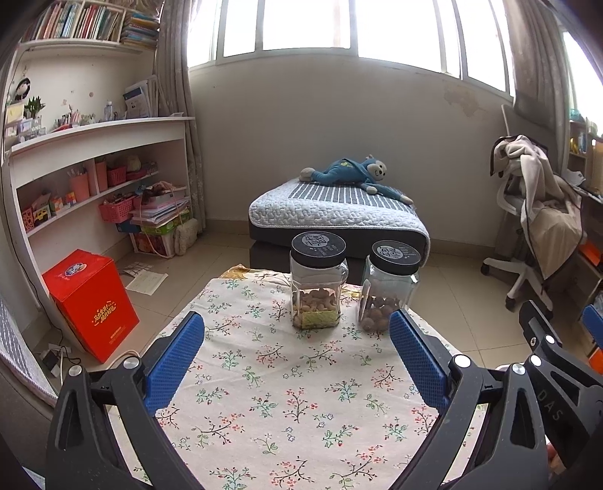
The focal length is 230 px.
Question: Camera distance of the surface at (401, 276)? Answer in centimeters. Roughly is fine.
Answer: That's 35 cm.

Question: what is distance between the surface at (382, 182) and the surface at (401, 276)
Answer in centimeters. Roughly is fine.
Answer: It's about 92 cm.

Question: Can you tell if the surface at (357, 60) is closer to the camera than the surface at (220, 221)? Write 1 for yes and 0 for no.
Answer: 1

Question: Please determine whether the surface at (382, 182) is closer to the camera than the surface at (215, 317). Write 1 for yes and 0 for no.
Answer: 0

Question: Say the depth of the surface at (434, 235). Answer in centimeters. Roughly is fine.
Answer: Roughly 121 cm from the viewpoint.

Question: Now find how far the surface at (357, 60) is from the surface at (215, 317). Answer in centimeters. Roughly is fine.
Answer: Approximately 126 cm.

